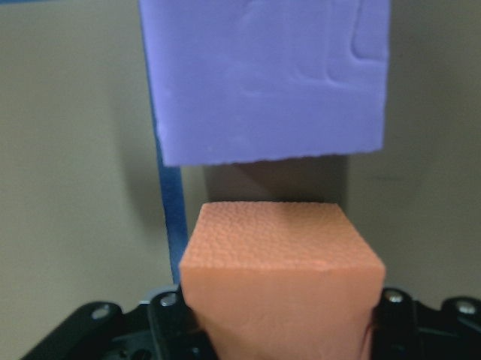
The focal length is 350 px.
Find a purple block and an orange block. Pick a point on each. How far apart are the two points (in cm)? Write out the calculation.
Purple block: pixel (256, 79), depth ~ 8.4 cm
Orange block: pixel (282, 279), depth ~ 9.6 cm
Offset across the image ~ 5.2 cm
Depth offset = 9.6 - 8.4 = 1.2 cm
Total distance = sqrt(offset across the image**2 + depth offset**2) = sqrt(5.2**2 + 1.2**2) = 5.3 cm
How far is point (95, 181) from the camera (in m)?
0.158
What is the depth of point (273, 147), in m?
0.089
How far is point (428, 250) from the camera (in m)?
0.165
